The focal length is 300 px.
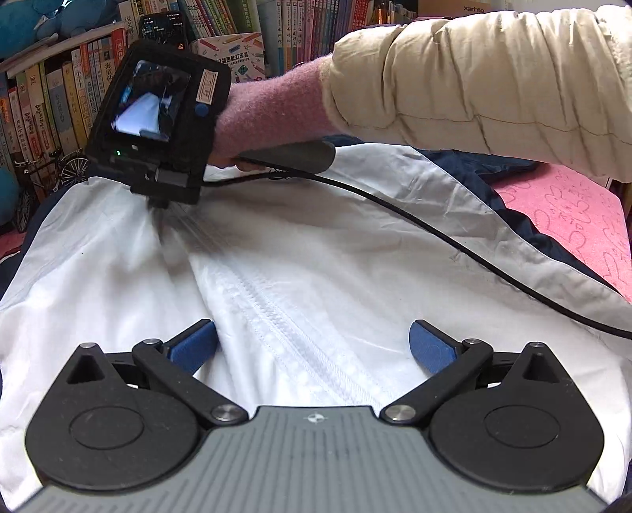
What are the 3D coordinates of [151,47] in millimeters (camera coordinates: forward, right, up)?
(130, -102, 131)

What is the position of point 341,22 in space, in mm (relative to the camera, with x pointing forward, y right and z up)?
(493, 57, 506)

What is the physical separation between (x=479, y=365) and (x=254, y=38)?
52.4 centimetres

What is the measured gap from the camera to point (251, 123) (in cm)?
16.8

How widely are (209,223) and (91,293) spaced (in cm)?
10.0

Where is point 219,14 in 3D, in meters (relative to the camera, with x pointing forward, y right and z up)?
(0.374, -0.169, 0.429)

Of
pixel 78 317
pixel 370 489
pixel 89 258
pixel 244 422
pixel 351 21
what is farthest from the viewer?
pixel 351 21

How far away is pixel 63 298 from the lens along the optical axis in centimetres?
14.3

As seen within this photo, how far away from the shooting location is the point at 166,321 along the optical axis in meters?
0.14

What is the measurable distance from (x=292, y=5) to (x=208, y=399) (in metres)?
0.60

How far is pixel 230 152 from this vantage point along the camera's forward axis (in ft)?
0.58

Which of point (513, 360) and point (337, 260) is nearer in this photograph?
point (513, 360)

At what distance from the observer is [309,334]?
142 millimetres

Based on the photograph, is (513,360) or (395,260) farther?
(395,260)

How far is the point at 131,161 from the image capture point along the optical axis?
14.0cm

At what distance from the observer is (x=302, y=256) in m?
0.18

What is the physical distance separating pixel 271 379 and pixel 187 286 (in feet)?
0.27

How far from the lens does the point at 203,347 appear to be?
0.399ft

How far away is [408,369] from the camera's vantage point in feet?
0.42

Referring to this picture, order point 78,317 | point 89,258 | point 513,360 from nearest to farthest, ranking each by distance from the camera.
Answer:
point 513,360, point 78,317, point 89,258

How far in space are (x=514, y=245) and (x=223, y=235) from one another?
218 mm

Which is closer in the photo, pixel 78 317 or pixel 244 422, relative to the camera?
pixel 244 422

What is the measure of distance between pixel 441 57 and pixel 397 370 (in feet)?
0.53
